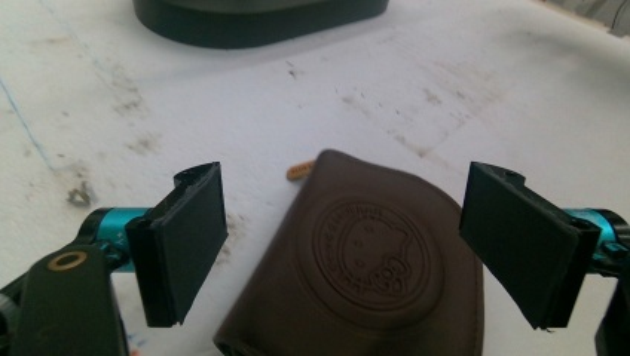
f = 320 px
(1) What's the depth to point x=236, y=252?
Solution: The camera's distance to point x=236, y=252 comes out to 15.0 cm.
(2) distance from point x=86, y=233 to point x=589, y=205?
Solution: The Euclidean distance from point x=86, y=233 to point x=589, y=205 measures 27.1 cm.
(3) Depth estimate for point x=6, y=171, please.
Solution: Point x=6, y=171 appears at a camera distance of 15.9 cm.
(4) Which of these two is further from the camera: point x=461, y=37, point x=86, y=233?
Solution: Given point x=461, y=37 and point x=86, y=233, the farther one from the lens is point x=461, y=37.
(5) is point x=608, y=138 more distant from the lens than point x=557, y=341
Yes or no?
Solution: Yes
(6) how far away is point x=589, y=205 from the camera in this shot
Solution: From where the picture was taken, point x=589, y=205 is about 21.1 cm away.
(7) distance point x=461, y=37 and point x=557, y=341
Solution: The direct distance between point x=461, y=37 and point x=557, y=341 works out to 32.7 cm.
